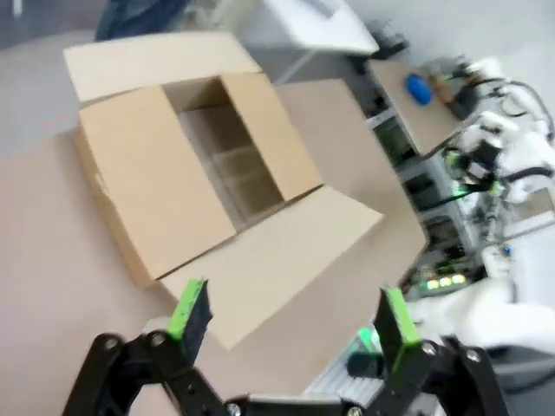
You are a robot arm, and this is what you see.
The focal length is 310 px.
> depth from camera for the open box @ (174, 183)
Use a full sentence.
The depth of the open box @ (174, 183) is 0.40 metres.
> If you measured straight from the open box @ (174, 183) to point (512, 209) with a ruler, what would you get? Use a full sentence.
The segment joining the open box @ (174, 183) and point (512, 209) has a length of 2.67 metres.
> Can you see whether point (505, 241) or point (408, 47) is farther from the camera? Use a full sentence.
In terms of distance to the camera, between point (505, 241) and point (408, 47) the larger belongs to point (408, 47).
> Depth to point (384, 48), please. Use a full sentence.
Point (384, 48) is at a depth of 2.69 metres.
